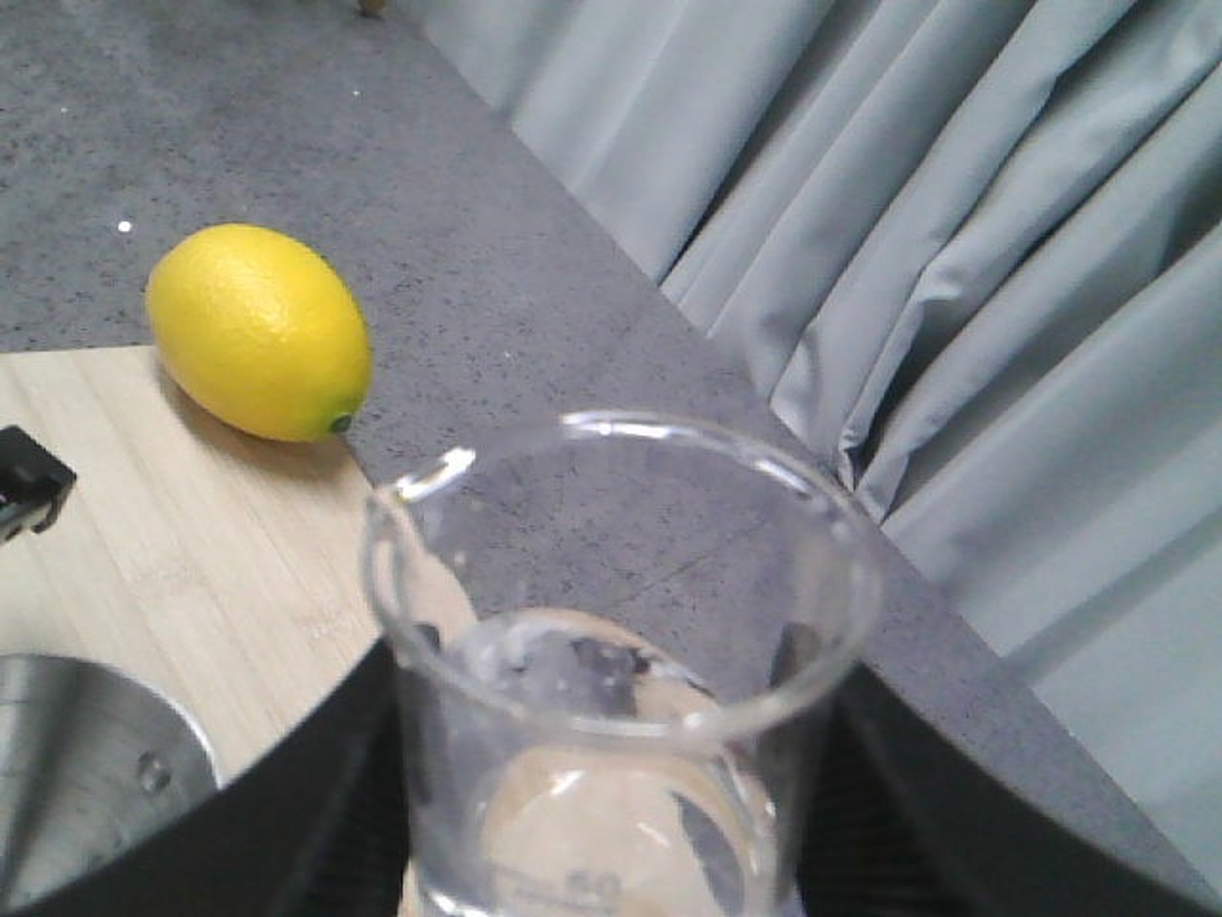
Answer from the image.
| the yellow lemon near 260,335 est. width | 8.1 centimeters |
